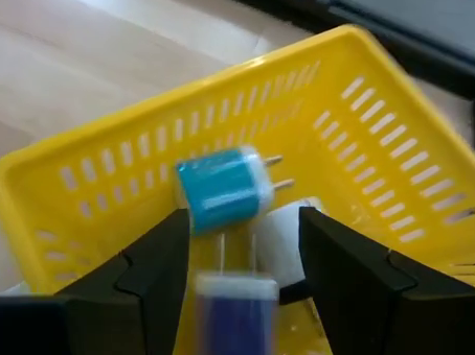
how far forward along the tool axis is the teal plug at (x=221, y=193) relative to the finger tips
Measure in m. around 0.025 meters
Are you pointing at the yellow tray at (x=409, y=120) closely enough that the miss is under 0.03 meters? no
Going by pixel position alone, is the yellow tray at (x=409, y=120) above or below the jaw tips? above
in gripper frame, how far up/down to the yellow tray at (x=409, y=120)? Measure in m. 0.024 meters up
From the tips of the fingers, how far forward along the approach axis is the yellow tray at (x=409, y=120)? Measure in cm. around 4.7 centimeters
